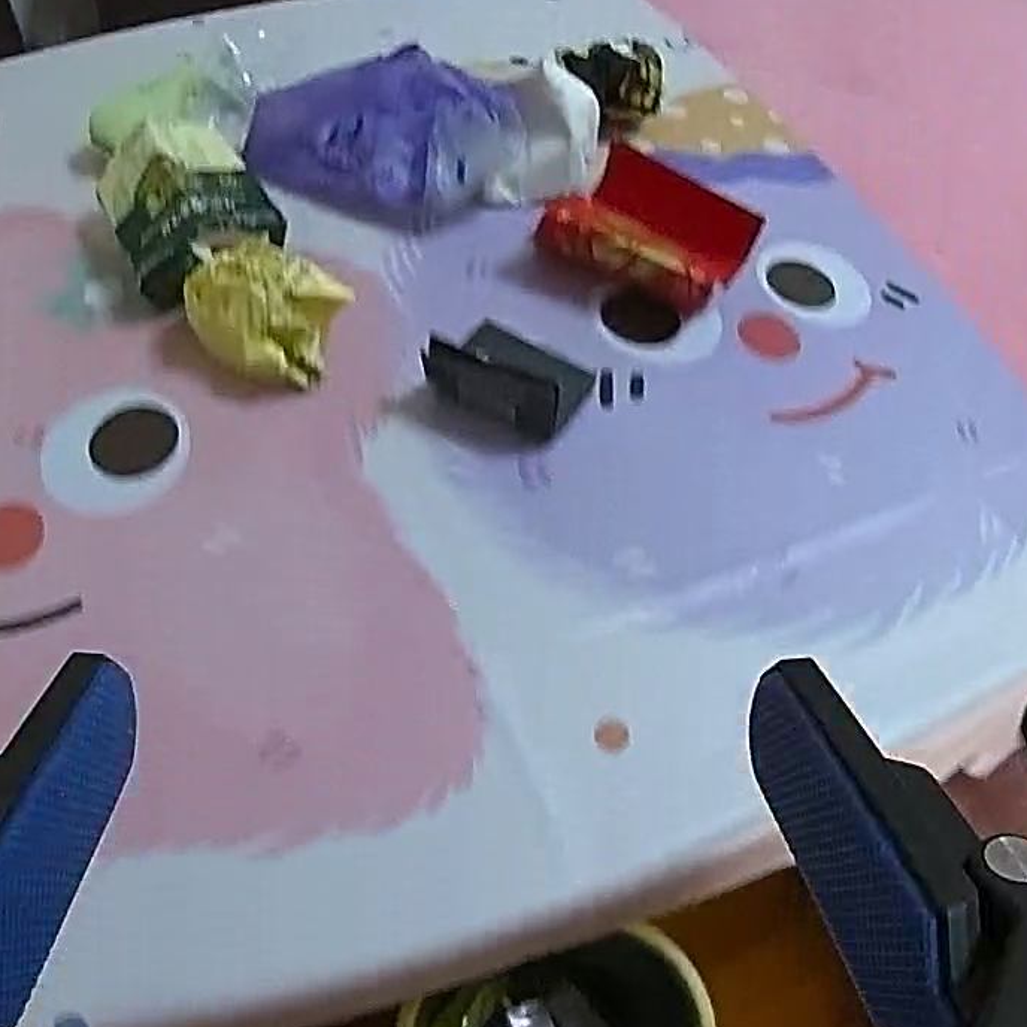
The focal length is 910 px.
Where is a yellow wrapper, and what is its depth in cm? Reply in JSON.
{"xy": [264, 311], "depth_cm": 41.5}
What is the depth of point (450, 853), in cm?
29.3
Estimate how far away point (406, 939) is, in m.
0.272
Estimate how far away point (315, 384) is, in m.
0.433
